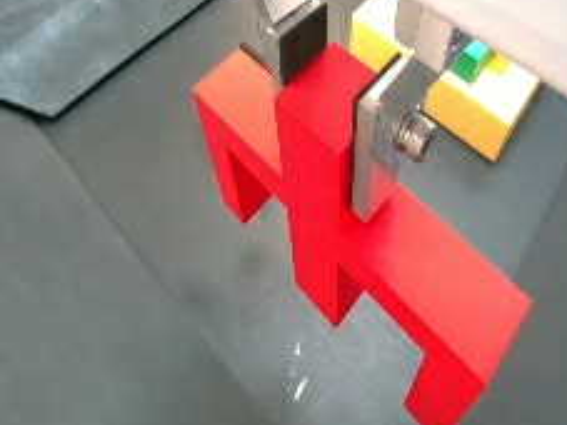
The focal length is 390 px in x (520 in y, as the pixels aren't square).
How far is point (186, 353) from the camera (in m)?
0.351
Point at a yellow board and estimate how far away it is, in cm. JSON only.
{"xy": [483, 113], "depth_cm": 45.9}
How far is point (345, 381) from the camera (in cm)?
38.1
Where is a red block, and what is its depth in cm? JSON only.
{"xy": [453, 303], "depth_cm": 13.2}
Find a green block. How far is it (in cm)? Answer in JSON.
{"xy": [475, 56], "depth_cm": 44.8}
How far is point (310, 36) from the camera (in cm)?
13.1
